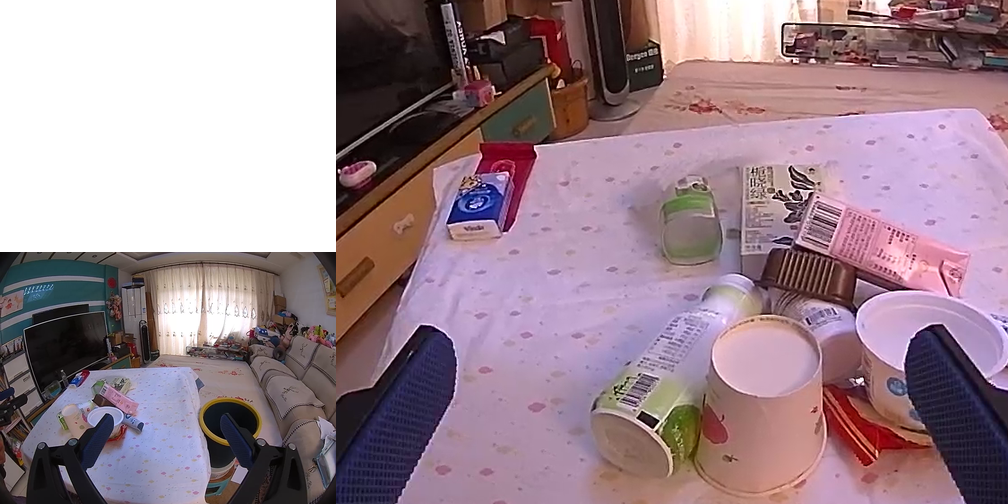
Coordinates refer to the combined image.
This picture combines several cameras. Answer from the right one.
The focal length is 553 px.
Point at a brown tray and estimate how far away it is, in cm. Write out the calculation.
Pixel: (808, 279)
Endpoints: (765, 263), (856, 285)
Span in the image = sqrt((856 - 765)^2 + (285 - 263)^2) = 94 px
True span ≈ 6.2 cm
Depth = focal length * true span / span in the image = 553 * 6.2 / 94 = 36.5 cm
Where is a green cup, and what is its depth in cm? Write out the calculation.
Pixel: (692, 216)
Endpoints: (692, 184), (692, 264)
Span in the image = 264 - 184 = 80 px
True span ≈ 6.7 cm
Depth = focal length * true span / span in the image = 553 * 6.7 / 80 = 46.3 cm
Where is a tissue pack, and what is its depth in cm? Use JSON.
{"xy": [481, 207], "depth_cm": 51.5}
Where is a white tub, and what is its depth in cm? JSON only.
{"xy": [887, 367], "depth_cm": 25.7}
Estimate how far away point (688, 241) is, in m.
0.443
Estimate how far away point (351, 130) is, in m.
1.628
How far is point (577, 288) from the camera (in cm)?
43.9
